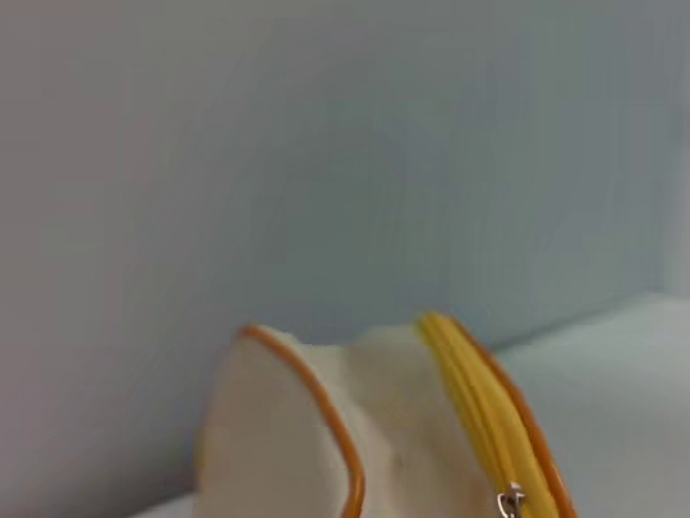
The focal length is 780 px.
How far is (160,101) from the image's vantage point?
40.7 cm

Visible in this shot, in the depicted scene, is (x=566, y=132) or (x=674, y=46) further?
(x=674, y=46)

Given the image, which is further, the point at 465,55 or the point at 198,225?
the point at 465,55

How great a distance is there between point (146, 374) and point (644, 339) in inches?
19.54

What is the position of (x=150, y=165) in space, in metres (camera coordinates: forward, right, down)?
(0.410, -0.102, -0.049)

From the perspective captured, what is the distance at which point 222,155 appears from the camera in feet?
1.448

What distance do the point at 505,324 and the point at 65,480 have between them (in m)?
0.410

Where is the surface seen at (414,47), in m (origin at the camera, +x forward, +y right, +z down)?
(0.540, 0.048, -0.147)

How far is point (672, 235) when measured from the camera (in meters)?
0.904

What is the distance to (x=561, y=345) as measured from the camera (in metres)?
0.711

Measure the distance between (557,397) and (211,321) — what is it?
0.283m

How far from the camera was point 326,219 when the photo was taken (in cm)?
51.0

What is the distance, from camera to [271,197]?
473mm

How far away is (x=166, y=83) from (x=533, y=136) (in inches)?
14.52

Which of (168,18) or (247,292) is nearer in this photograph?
(168,18)

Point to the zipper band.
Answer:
[486, 416]

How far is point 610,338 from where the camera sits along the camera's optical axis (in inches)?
29.12

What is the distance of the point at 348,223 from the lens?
525mm
